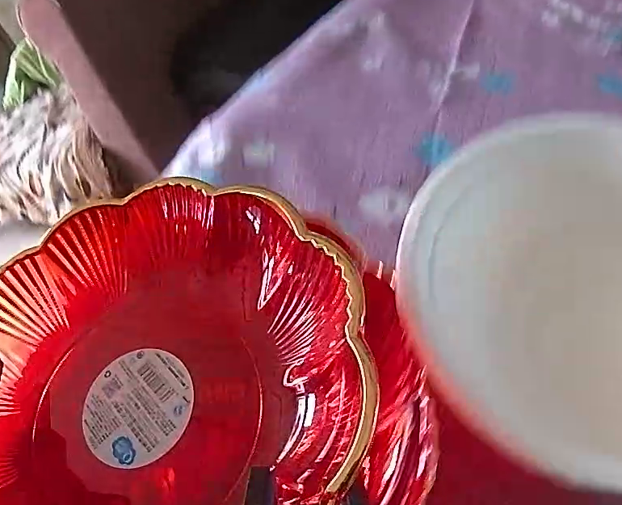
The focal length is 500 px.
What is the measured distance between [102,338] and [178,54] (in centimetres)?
126.9

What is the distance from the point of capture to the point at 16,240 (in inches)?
79.66

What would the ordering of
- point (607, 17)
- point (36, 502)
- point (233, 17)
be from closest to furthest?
point (36, 502) → point (607, 17) → point (233, 17)

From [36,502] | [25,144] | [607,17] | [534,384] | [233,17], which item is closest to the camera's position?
[36,502]

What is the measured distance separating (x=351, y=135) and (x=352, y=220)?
75 millimetres

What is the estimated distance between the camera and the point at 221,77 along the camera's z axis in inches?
48.02

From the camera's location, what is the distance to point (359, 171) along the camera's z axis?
28.0cm

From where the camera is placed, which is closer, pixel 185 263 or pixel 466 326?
pixel 466 326

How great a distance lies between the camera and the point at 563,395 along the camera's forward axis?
6.44 inches

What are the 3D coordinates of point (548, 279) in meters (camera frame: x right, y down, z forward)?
(0.104, 0.008, 0.200)

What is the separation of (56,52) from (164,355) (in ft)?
4.027

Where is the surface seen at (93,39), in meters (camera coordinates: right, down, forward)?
(-0.515, -0.547, 1.057)

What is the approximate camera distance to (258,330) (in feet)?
0.549

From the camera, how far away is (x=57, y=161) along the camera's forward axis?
1478mm

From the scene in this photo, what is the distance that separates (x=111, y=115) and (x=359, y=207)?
1166 mm

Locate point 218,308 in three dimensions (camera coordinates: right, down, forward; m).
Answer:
(-0.033, 0.020, 0.177)

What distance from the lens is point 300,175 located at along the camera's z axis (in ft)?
0.953

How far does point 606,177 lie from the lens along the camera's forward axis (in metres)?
0.185

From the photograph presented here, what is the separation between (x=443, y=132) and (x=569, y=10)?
0.233 metres

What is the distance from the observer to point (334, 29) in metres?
0.429

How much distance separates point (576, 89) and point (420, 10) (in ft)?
0.634

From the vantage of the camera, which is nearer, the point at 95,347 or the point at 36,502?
the point at 36,502

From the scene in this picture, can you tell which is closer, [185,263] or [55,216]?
[185,263]
